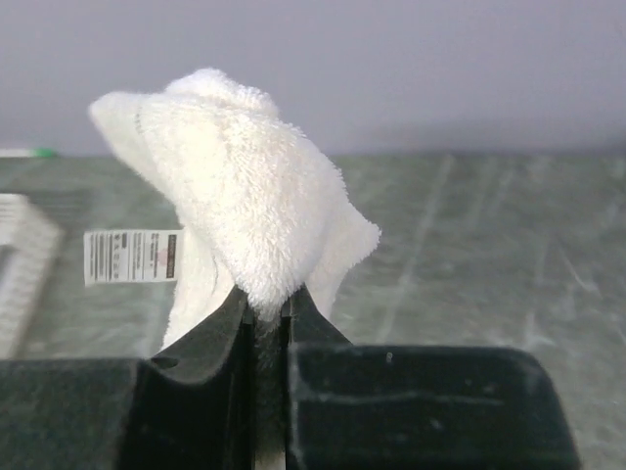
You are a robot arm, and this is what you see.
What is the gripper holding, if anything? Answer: A white towel or cloth
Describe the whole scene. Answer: A dark gripper pinches a fluffy white cloth with a barcode tag sticking out to its left. Behind it is a blurry, scuffed grey-green surface with a plain pale grey area above. Part of a white object is visible at the left edge.
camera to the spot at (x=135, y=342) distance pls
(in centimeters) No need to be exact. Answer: around 46 cm
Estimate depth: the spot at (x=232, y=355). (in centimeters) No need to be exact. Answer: around 8 cm
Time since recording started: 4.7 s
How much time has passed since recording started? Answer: 4.7 s
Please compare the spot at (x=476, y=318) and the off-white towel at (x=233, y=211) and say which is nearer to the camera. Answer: the off-white towel at (x=233, y=211)
